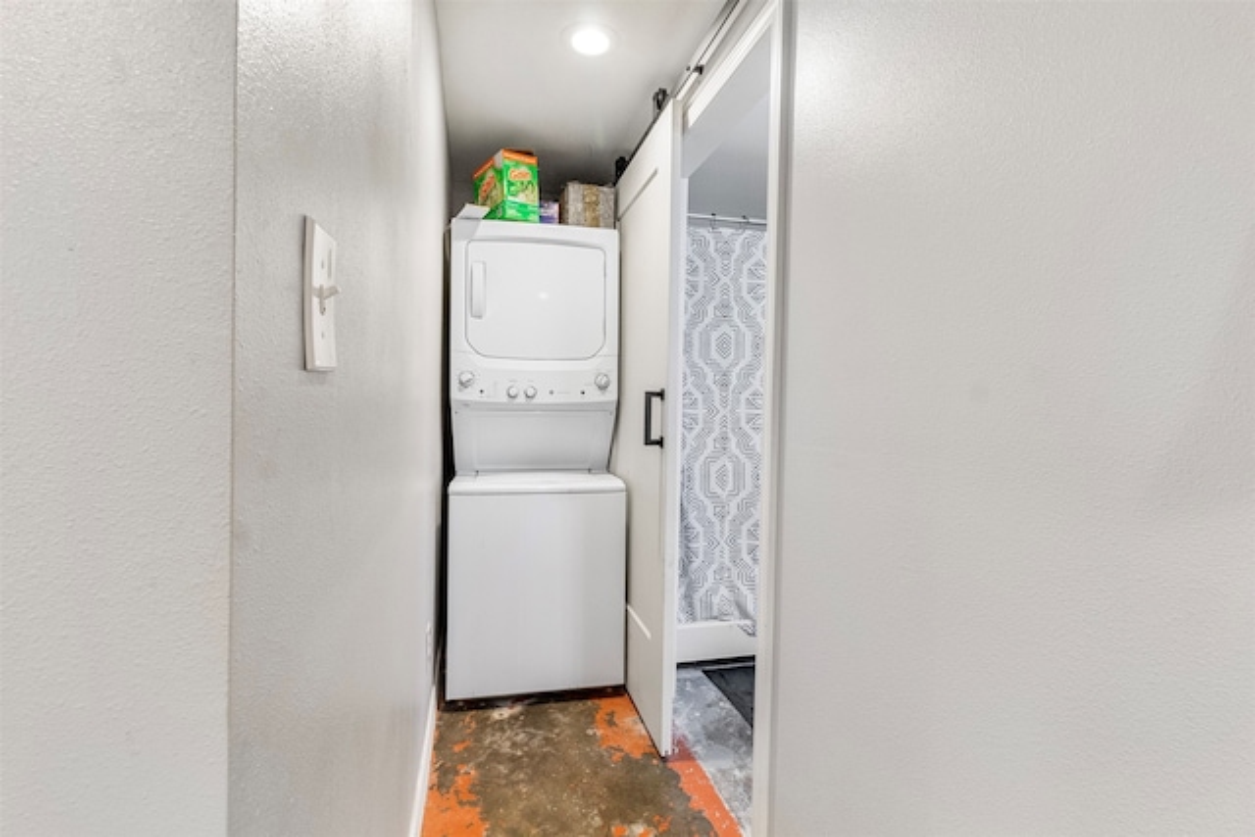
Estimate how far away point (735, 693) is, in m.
2.338
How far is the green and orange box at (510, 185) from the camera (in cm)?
223.8
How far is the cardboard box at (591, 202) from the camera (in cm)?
238.1
